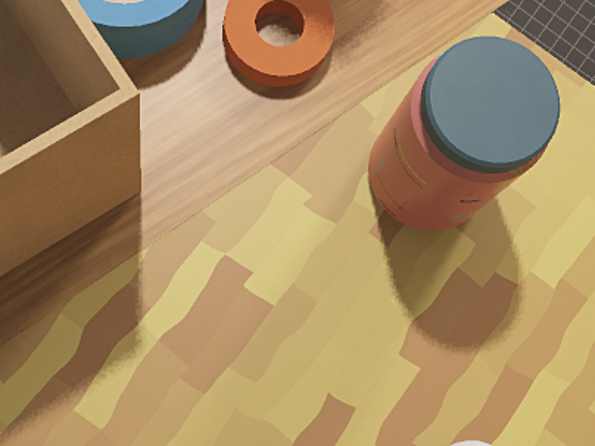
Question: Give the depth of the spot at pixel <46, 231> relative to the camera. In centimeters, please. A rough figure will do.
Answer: 60 centimetres

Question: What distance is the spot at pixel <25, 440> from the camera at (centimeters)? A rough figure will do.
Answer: 61 centimetres

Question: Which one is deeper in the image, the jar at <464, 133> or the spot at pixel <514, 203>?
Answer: The spot at pixel <514, 203>

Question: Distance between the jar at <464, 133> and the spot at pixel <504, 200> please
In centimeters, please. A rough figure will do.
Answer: 15 centimetres

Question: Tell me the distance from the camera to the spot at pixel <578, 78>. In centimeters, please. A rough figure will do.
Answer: 71 centimetres

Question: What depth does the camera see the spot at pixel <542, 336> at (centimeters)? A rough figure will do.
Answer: 67 centimetres

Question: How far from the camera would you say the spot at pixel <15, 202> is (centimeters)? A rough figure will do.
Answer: 52 centimetres

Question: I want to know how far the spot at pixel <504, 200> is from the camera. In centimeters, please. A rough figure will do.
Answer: 68 centimetres

